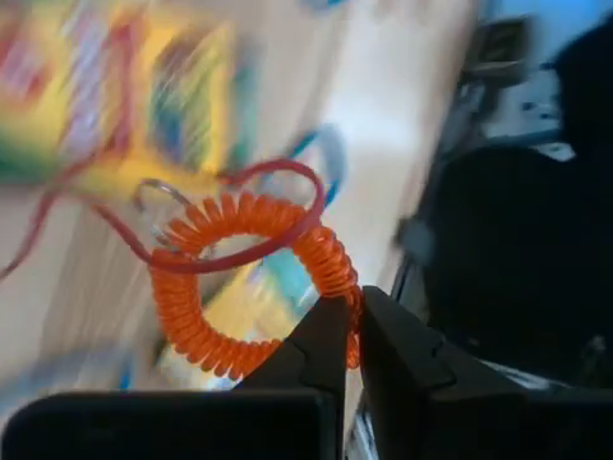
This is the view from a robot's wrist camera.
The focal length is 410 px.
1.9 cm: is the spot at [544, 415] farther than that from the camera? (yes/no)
yes
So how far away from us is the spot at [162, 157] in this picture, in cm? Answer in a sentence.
The estimated depth of the spot at [162, 157] from the camera is 17.0 cm.
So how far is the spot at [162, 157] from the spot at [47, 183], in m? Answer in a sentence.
The spot at [47, 183] lies at a distance from the spot at [162, 157] of about 0.042 m.
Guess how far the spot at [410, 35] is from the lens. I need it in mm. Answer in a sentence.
In camera coordinates, the spot at [410, 35] has a depth of 296 mm.
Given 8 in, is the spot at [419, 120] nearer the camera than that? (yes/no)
no
